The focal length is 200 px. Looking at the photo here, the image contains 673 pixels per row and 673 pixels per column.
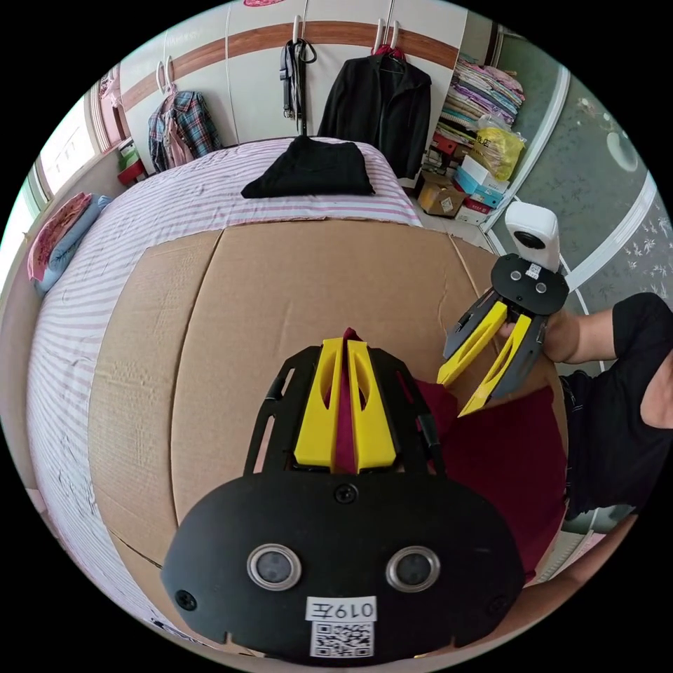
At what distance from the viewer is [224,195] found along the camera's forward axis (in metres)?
0.490

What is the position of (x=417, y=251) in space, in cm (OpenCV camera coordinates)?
(16.8, -19.4, 37.9)

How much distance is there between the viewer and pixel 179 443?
235 millimetres

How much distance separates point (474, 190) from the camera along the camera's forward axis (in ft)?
4.252

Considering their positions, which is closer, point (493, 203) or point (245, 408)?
point (245, 408)

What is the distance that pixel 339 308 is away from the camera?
322mm

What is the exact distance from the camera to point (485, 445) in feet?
0.794

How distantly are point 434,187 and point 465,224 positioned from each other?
0.579 meters

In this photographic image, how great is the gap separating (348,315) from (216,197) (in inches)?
25.52

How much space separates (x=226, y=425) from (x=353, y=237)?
423 millimetres

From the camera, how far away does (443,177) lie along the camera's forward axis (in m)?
1.509

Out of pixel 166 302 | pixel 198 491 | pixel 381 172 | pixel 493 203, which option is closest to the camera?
pixel 198 491

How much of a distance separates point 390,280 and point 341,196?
334 mm

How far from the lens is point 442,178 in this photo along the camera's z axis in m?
1.494

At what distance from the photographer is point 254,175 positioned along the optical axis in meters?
0.534

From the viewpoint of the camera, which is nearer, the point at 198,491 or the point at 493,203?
the point at 198,491

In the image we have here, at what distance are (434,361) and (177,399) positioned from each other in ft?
1.425

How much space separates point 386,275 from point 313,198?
340mm

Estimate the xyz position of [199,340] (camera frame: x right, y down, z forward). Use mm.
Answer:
(-249, -2, 300)

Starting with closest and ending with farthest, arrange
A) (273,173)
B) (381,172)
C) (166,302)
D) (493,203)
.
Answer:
(166,302)
(273,173)
(381,172)
(493,203)

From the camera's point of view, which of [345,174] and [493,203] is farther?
[493,203]

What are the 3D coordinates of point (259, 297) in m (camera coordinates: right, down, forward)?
(-0.143, -0.079, 0.332)

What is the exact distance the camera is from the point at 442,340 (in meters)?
0.307
